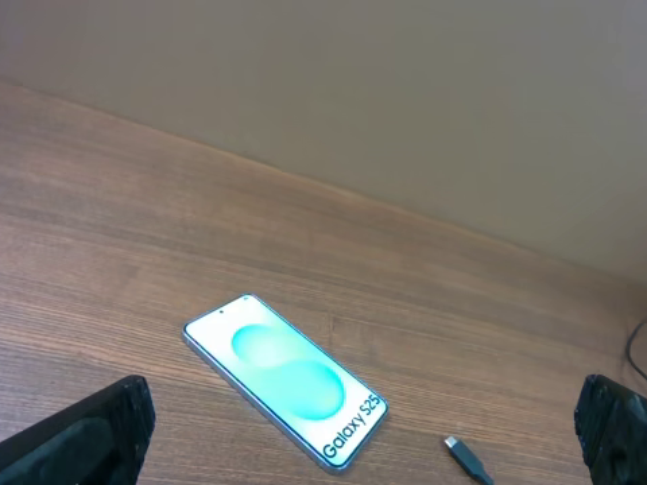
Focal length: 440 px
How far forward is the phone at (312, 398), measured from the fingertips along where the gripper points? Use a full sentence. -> Depth-wise, along the approach, the phone at (312, 398) lies in front of the fingers by 6.0 in.
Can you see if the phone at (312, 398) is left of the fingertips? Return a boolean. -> true
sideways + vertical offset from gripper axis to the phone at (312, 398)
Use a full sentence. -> In the tool frame, pointing the fingers straight at the phone at (312, 398) calls for a shift of 1.6 in left and 6.2 in down.
